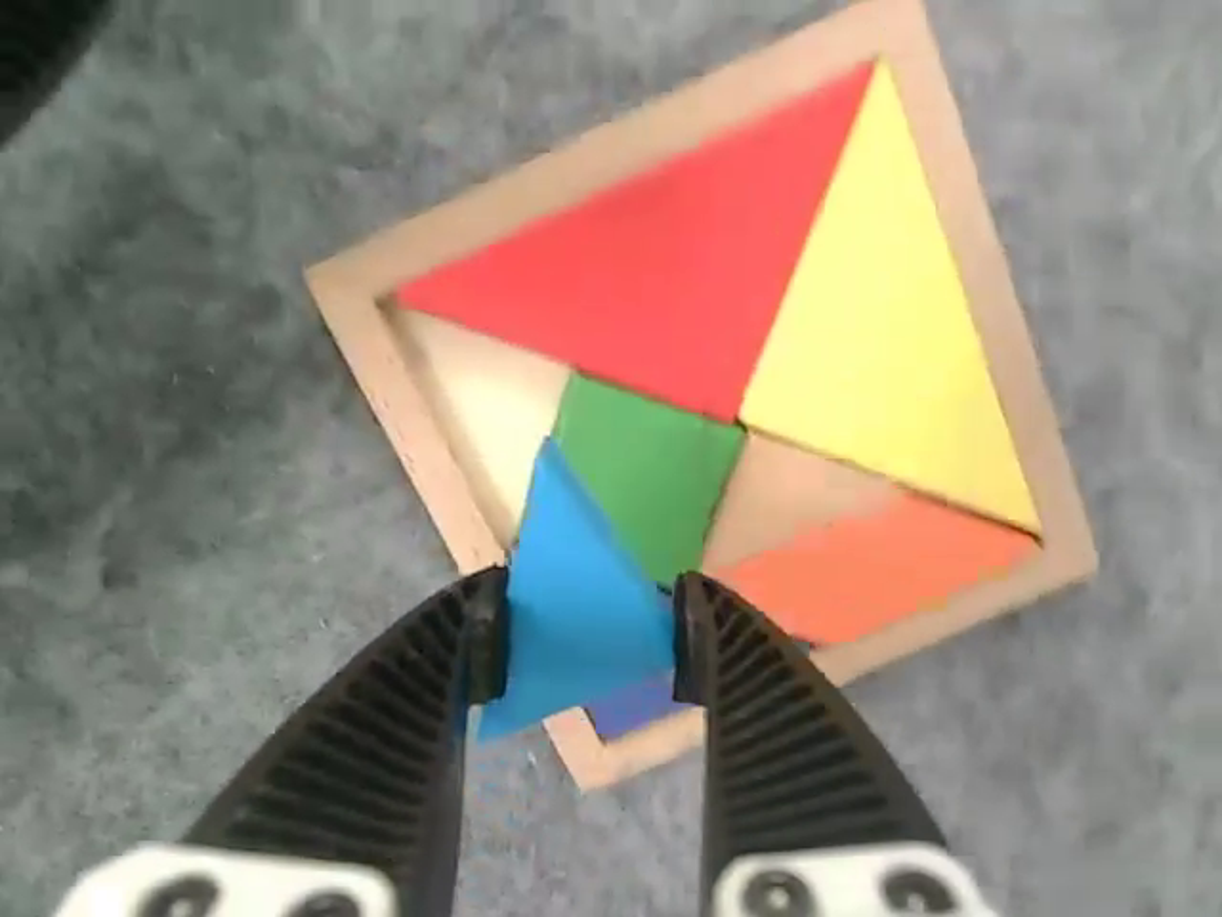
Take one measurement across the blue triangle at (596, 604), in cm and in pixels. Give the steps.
Real span ≈ 2.3 cm
Endpoints: (509, 588), (670, 618)
Span in the image = √((670 - 509)² + (618 - 588)²) = 164 px
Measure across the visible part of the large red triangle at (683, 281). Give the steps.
Real span ≈ 4.5 cm
Endpoints: (634, 178), (740, 401)
Span in the image = √((740 - 634)² + (401 - 178)²) = 247 px
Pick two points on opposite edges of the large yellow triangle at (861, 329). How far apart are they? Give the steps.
Real span ≈ 4.1 cm
Endpoints: (759, 362), (964, 296)
Span in the image = √((964 - 759)² + (362 - 296)²) = 215 px
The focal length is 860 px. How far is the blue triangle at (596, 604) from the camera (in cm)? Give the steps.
Distance = focal length · real span / span in the image = 860 · 2.3 / 164 = 12.1 cm
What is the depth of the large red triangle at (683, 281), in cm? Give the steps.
Distance = focal length · real span / span in the image = 860 · 4.5 / 247 = 15.7 cm
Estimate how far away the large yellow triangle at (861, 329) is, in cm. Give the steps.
Distance = focal length · real span / span in the image = 860 · 4.1 / 215 = 16.4 cm
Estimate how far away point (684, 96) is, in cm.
15.5
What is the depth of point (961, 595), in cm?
17.9
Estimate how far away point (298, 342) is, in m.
0.17
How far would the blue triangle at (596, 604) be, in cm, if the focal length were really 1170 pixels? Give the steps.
Distance = focal length · real span / span in the image = 1170 · 2.3 / 164 = 16.4 cm
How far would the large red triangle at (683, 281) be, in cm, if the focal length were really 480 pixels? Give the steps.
Distance = focal length · real span / span in the image = 480 · 4.5 / 247 = 8.7 cm
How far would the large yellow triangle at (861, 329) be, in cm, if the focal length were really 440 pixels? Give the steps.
Distance = focal length · real span / span in the image = 440 · 4.1 / 215 = 8.4 cm
